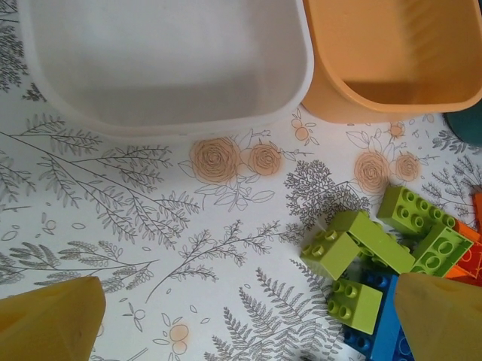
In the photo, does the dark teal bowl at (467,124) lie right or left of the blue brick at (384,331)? Right
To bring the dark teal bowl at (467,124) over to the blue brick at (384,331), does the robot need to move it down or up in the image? Down
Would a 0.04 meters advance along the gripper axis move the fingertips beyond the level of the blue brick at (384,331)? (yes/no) No
